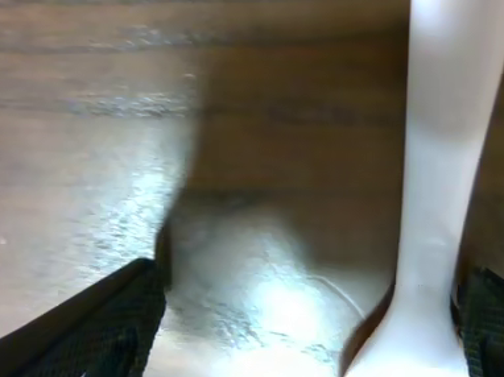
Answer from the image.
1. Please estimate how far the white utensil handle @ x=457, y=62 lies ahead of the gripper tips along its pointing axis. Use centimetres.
1.3 centimetres
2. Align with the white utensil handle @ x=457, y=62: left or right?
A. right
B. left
A
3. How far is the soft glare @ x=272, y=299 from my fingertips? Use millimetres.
11 millimetres
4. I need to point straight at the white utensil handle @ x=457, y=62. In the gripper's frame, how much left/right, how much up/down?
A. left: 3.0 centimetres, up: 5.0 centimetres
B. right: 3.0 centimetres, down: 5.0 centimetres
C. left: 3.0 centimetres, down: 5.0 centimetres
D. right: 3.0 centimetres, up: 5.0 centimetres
D
